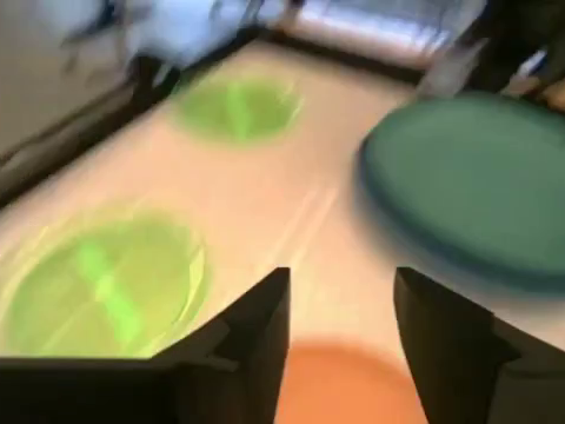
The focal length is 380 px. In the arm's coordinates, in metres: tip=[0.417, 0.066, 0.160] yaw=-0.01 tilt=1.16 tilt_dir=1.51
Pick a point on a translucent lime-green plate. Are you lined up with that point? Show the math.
Translucent lime-green plate: at (240, 110)
Spot straight below the gripper: below the picture
Error right in the picture ≈ -0.072 m
Error up in the picture ≈ 0.345 m
Picture right, in the arm's axes = (cos(yaw), sin(yaw)) = (cos(-0.01), sin(-0.01)) = (1.000, -0.010)
Picture up, in the arm's axes = (-sin(yaw), cos(yaw)) = (0.010, 1.000)
Move = error right × picture right + error up × picture up = -0.072 × (1.000, -0.010) + 0.345 × (0.010, 1.000) = (-0.069, 0.346) m
Goal = tip + move = (0.417, 0.066) + (-0.069, 0.346) = (0.348, 0.412) m
Length of the move = √((-0.069)² + 0.346²) = 0.353 m
Lined up (within 0.02 m)? 0.353 ≥ 0.02, so no
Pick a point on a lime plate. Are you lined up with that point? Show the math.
Lime plate: at (94, 292)
Spot straight below the gripper: below the picture
Error right in the picture ≈ -0.147 m
Error up in the picture ≈ 0.094 m
Picture right, in the arm's axes = (cos(yaw), sin(yaw)) = (cos(-0.01), sin(-0.01)) = (1.000, -0.010)
Picture up, in the arm's axes = (-sin(yaw), cos(yaw)) = (0.010, 1.000)
Move = error right × picture right + error up × picture up = -0.147 × (1.000, -0.010) + 0.094 × (0.010, 1.000) = (-0.146, 0.095) m
Goal = tip + move = (0.417, 0.066) + (-0.146, 0.095) = (0.271, 0.161) m
Length of the move = √((-0.146)² + 0.095²) = 0.174 m
Lined up (within 0.02 m)? 0.174 ≥ 0.02, so no
